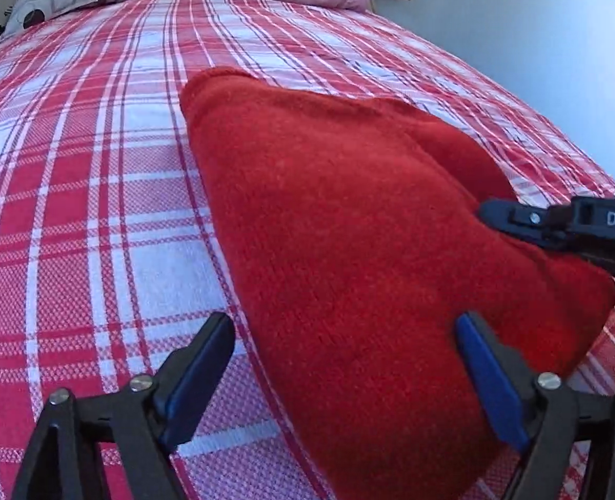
Question: How far is the point at (94, 182) from where the picture was taken (metres)? Digits only.
Answer: 0.182

Question: red knitted garment visible?
Answer: Yes

Question: How far is the point at (263, 386) located from the point at (551, 318) (metres)? Digits only.
Answer: 0.137

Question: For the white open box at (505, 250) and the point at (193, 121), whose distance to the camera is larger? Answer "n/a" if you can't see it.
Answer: n/a

Question: If you stretched a string from the white wall at (563, 3) straight to the point at (211, 353), how long would it be (metres)? Digits only. Answer "n/a" if you can't see it.
Answer: 1.816

